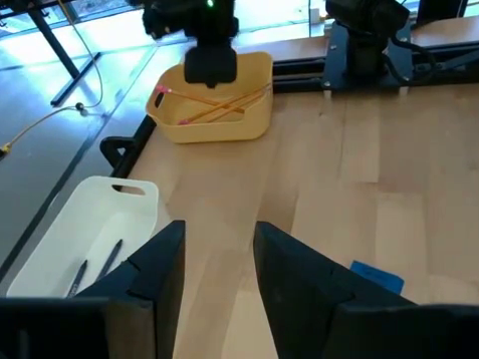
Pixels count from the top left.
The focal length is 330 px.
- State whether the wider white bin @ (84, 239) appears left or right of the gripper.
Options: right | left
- left
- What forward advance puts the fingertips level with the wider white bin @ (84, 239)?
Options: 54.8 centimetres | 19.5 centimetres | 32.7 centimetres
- 32.7 centimetres
